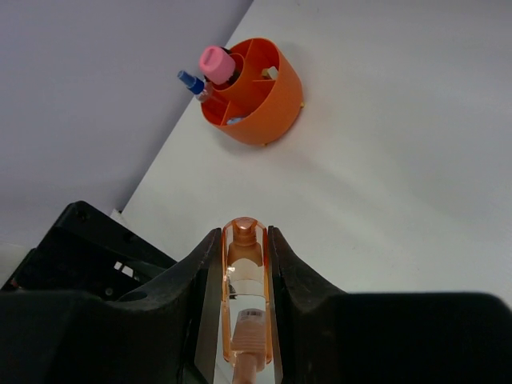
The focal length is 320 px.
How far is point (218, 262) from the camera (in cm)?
12.1
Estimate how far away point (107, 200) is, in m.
0.701
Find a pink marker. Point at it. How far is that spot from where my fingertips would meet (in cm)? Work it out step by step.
Where the fingertips would meet: pixel (246, 235), depth ≈ 14.9 cm
Pink marker: pixel (216, 63), depth ≈ 41.2 cm
Forward = object depth - fingertip depth = 41.2 - 14.9 = 26.3 cm
Right of the fingertips ≈ -4.9 cm
Down from the fingertips ≈ -19.0 cm
Total distance = sqrt(forward^2 + right^2 + down^2) = sqrt(26.3^2 + (-4.9)^2 + (-19.0)^2) = 32.8 cm
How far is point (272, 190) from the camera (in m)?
0.491
